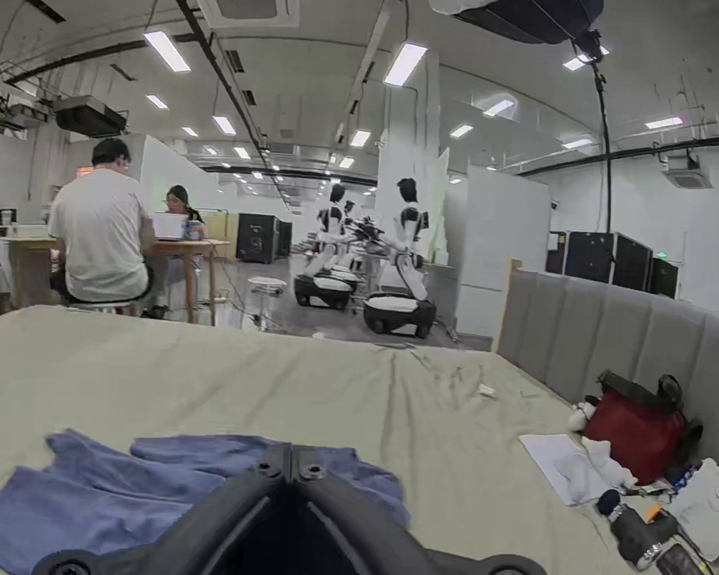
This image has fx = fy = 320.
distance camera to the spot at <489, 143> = 757.4 cm
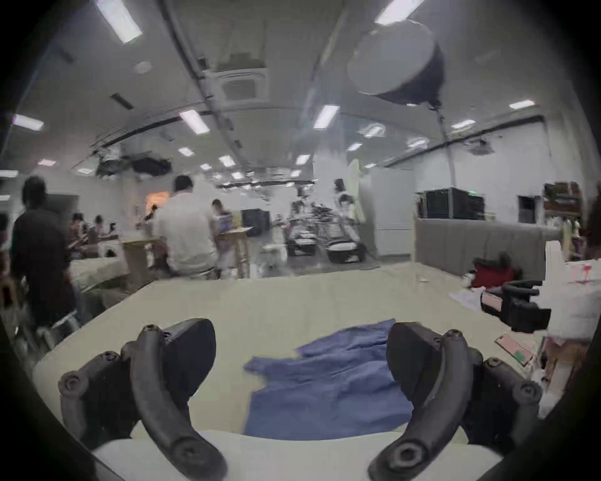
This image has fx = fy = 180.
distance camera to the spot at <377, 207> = 312.3 cm
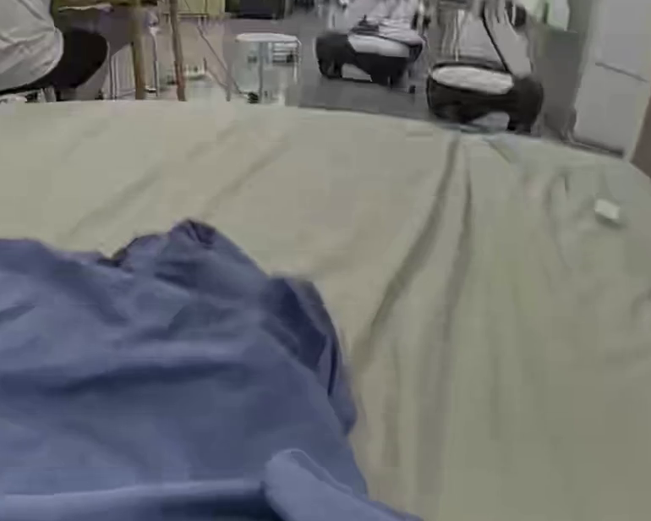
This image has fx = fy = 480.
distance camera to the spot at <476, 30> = 327.0 cm
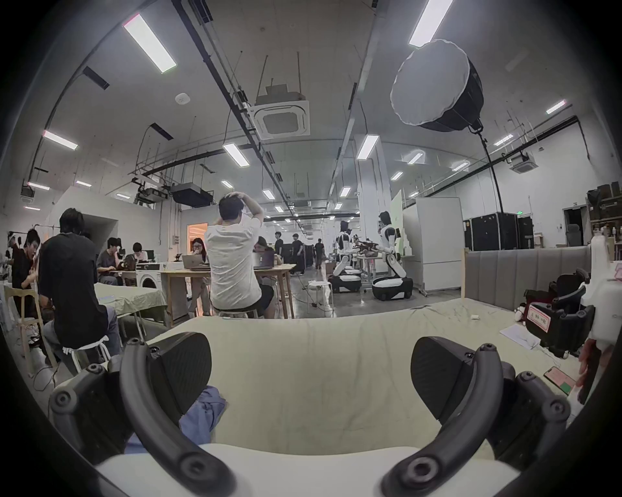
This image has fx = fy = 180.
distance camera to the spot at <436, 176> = 711.3 cm
